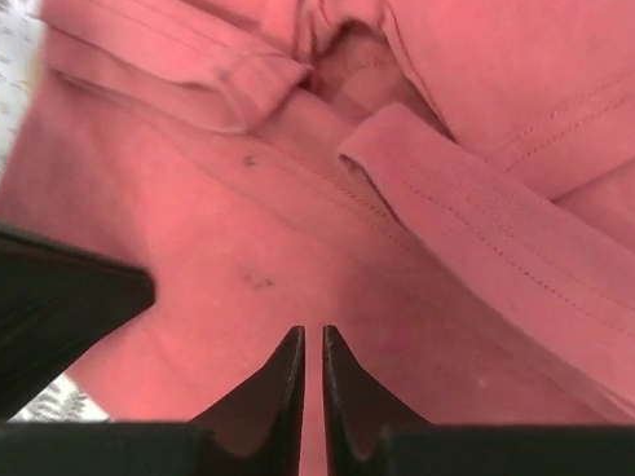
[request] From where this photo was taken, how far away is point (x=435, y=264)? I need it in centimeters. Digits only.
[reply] 16.1
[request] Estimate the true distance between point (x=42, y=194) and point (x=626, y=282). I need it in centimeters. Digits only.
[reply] 21.6
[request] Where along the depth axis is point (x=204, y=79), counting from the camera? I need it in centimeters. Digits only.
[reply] 15.7
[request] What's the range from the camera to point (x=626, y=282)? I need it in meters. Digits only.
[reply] 0.134
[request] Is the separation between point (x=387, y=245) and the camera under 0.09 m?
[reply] nope
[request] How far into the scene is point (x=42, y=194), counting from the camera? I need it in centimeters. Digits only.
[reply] 21.3
